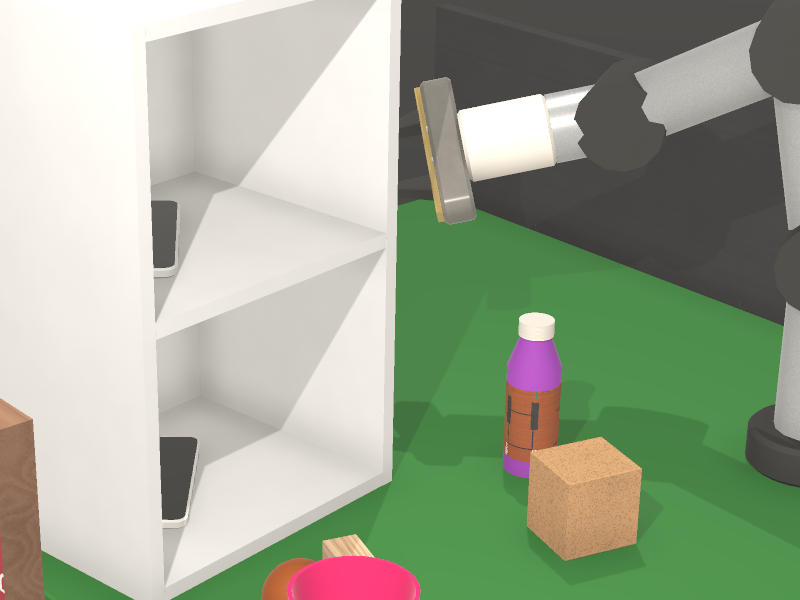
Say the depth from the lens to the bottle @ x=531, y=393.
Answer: Approximately 1.56 metres.
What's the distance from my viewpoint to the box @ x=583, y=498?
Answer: Approximately 1.45 metres.
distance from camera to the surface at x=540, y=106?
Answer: Approximately 1.62 metres.
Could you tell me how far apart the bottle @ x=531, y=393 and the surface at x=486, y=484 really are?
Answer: Approximately 0.09 metres.
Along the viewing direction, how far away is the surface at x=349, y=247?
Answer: Approximately 1.45 metres.
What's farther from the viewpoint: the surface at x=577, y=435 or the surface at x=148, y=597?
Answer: The surface at x=577, y=435.
